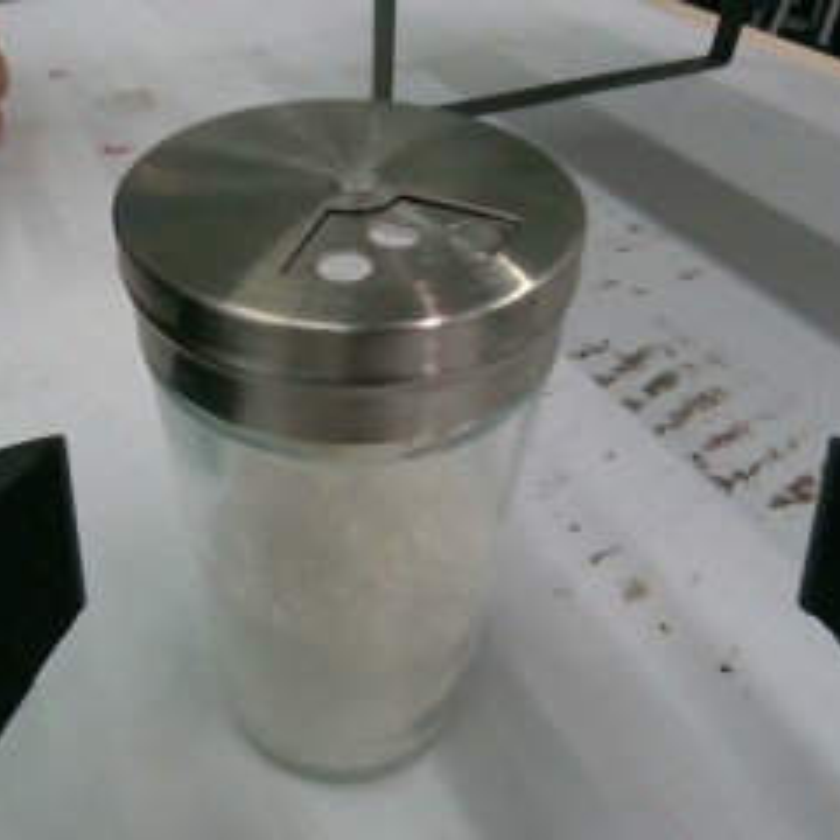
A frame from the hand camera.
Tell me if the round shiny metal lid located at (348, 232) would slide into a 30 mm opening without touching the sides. no
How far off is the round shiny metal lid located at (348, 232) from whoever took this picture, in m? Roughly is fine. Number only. 0.07
